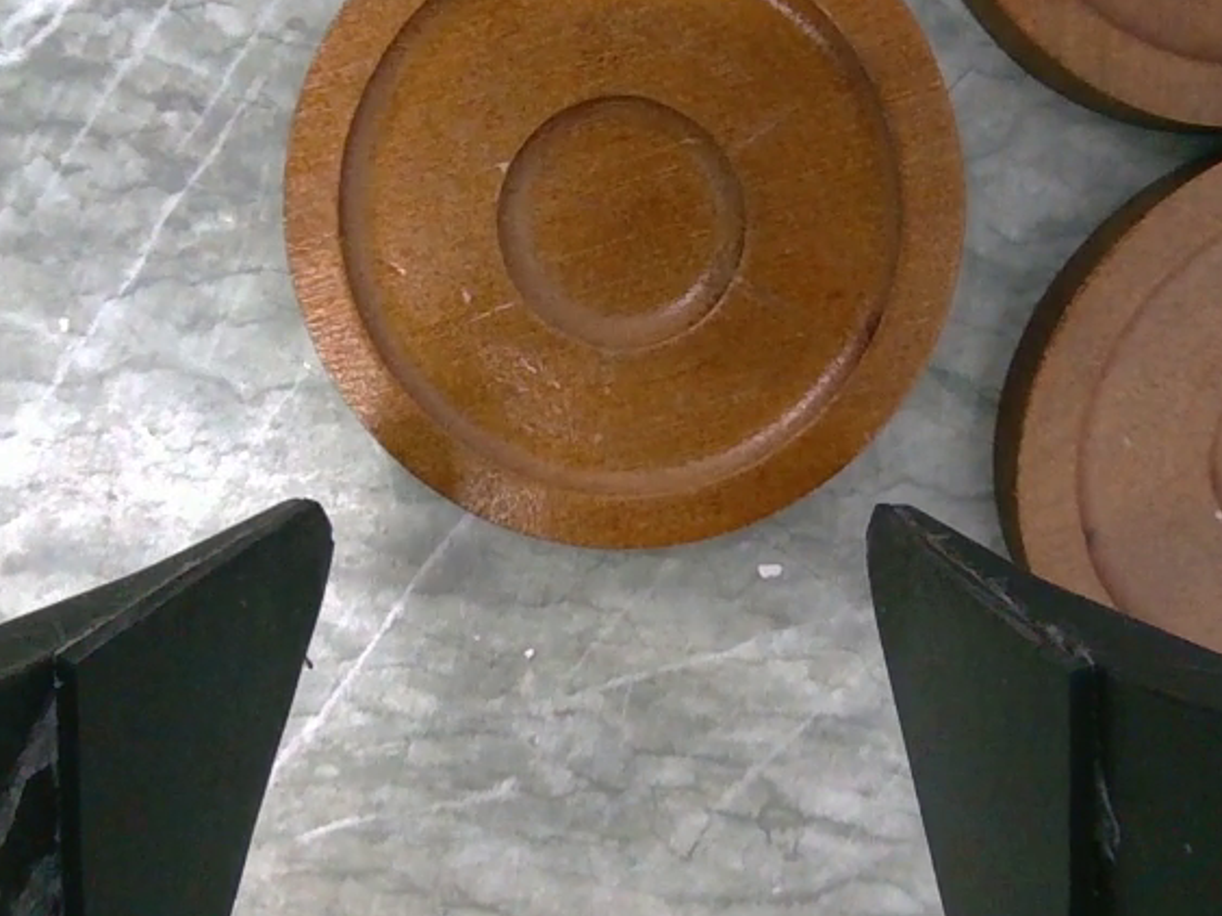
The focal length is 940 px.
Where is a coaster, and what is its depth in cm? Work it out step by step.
Pixel: (626, 166)
Edges: (287, 218), (962, 218)
Apparent size = 962 - 287 = 675 px
Actual size ~ 10.8 cm
Distance from the camera = focal length * actual size / apparent size = 940 * 10.8 / 675 = 15.0 cm
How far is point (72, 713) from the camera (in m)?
0.084
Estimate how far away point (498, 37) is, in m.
0.147
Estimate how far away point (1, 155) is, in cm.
16.1
